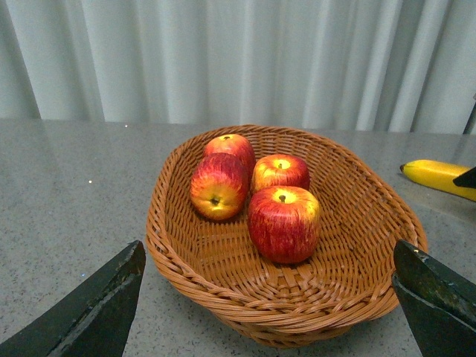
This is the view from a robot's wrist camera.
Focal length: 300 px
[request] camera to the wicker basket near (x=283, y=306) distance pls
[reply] 17.7 cm.
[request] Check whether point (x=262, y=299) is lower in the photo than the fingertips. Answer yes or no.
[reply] Yes.
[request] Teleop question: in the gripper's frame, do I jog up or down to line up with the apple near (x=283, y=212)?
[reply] Down.
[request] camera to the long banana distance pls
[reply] 42.7 cm.
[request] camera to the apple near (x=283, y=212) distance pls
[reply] 25.7 cm.
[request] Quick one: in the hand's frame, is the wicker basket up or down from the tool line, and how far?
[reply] Down: 8.3 cm.
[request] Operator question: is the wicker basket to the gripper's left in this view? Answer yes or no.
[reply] No.
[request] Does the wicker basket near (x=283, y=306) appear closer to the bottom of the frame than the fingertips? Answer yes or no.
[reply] Yes.
